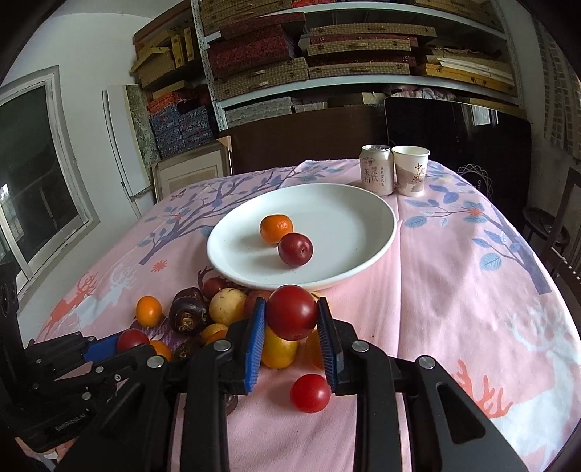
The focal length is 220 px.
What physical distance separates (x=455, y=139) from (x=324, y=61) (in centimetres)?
77.7

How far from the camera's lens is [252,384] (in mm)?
69

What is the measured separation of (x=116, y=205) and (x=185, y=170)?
1.739 feet

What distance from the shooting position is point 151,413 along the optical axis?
0.042 m

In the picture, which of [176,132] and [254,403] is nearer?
[254,403]

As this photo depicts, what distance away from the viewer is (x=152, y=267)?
33.6cm

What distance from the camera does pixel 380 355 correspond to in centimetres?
7.2

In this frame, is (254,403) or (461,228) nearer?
(254,403)

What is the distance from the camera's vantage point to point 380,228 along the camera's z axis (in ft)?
0.900

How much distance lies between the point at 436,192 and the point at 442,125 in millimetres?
794

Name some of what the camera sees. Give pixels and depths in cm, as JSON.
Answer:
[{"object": "dark red plum", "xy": [295, 249], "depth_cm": 24.4}, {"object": "small orange mandarin", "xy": [276, 228], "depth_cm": 28.7}, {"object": "pale drink can", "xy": [377, 169], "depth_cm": 35.7}, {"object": "white paper cup", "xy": [410, 171], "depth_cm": 33.4}, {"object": "white oval ceramic plate", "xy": [363, 218], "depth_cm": 31.7}]

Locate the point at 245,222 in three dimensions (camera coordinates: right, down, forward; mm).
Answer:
(-77, -41, 362)

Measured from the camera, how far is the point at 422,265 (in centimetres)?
22.7

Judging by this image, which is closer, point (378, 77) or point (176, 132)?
point (378, 77)

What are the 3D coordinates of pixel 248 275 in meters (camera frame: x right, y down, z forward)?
(-0.051, 0.033, 0.261)

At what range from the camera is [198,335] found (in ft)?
0.690

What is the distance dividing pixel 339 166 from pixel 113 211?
1381 millimetres

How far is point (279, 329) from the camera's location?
0.367 ft
